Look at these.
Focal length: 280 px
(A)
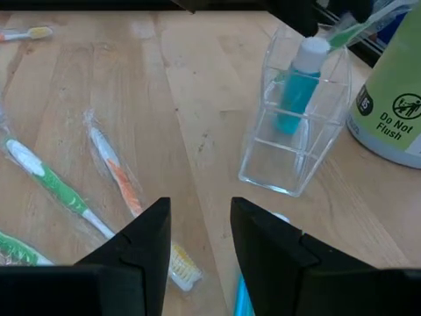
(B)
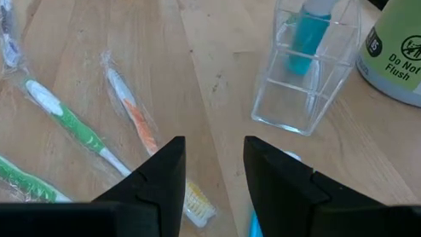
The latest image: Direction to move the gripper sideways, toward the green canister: right.
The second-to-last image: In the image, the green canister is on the right.
